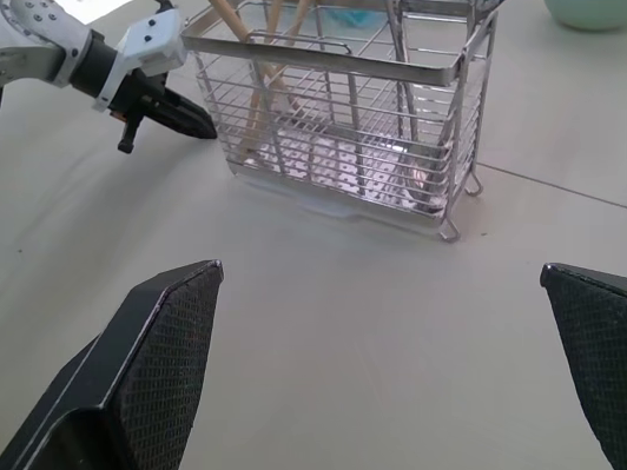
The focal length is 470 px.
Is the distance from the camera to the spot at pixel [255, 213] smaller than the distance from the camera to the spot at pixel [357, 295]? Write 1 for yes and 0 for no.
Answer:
0
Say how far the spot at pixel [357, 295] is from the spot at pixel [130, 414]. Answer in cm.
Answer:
Around 27.0 cm
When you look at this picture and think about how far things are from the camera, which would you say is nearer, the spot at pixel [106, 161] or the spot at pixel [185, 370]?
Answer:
The spot at pixel [185, 370]
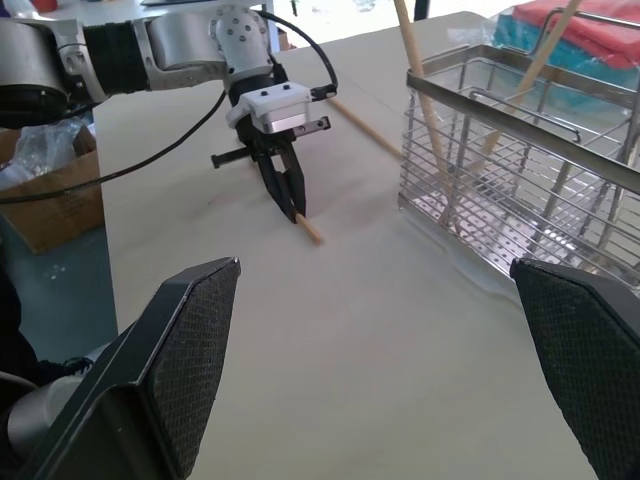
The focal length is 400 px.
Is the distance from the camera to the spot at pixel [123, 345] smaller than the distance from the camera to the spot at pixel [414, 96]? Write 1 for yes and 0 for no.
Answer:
1
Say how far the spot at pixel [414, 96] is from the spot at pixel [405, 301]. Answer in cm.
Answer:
Around 16.5 cm
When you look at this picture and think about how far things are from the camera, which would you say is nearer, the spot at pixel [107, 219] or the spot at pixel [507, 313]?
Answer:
The spot at pixel [507, 313]
